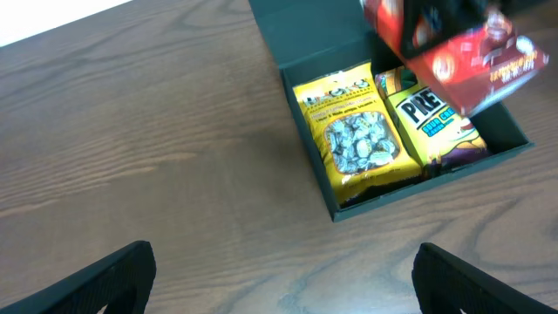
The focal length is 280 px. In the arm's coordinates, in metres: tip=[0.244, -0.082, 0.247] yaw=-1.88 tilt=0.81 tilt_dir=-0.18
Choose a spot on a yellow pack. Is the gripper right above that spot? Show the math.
Yellow pack: pixel (367, 160)
Where the gripper would land: (309, 260)
Offset right in the image ≈ 0.072 m
Offset up in the image ≈ 0.112 m
Image right, in the arm's axes = (cos(yaw), sin(yaw)) = (cos(-1.88), sin(-1.88)) = (-0.304, -0.953)
Image up, in the arm's axes = (-sin(yaw), cos(yaw)) = (0.953, -0.304)
Move = offset right * image right + offset up * image up = 0.072 * (-0.304, -0.953) + 0.112 * (0.953, -0.304) = (0.085, -0.103) m
Target = tip + move = (0.244, -0.082) + (0.085, -0.103) = (0.329, -0.185) m
Length of the move = sqrt(0.085^2 + (-0.103)^2) = 0.134 m
Lined up (within 0.02 m)? 0.134 >= 0.02, so no
